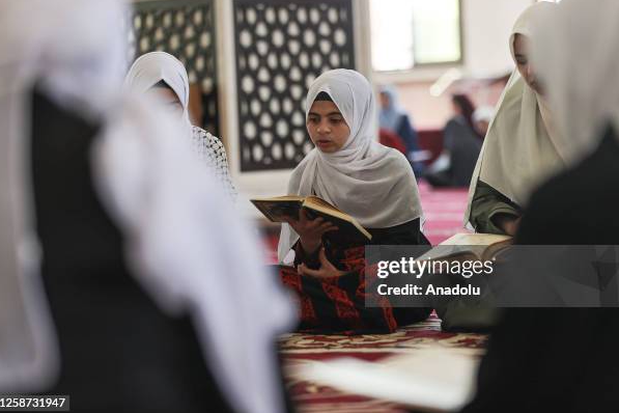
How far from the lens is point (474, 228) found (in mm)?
5298

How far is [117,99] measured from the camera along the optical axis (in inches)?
67.0

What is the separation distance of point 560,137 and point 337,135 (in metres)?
0.77

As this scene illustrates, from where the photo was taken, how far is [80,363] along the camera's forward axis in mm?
1681

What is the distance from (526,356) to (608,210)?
173 millimetres

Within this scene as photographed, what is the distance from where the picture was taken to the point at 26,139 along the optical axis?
64.4 inches

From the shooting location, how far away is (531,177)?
5.09 metres

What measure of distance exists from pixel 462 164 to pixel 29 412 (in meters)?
14.9

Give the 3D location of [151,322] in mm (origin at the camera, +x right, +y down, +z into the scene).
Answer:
(-139, 102, 1677)

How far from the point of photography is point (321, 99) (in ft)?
18.2

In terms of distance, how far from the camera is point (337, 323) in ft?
17.3

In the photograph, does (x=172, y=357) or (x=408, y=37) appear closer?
(x=172, y=357)

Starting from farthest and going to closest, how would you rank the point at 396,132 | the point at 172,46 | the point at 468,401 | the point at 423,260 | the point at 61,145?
1. the point at 396,132
2. the point at 172,46
3. the point at 423,260
4. the point at 468,401
5. the point at 61,145

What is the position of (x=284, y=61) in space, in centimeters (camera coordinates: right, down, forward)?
(-13, -74, 966)

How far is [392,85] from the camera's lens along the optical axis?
2024 centimetres

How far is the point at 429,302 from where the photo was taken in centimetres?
540

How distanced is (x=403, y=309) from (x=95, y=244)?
12.4 feet

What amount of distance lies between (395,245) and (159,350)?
367 cm

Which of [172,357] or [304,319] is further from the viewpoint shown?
[304,319]

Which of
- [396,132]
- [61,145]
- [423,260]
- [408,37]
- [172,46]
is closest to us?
[61,145]

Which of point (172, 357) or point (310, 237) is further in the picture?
point (310, 237)

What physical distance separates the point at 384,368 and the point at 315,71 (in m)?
6.39

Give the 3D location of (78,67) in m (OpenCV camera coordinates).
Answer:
(-0.21, -0.12, 1.69)
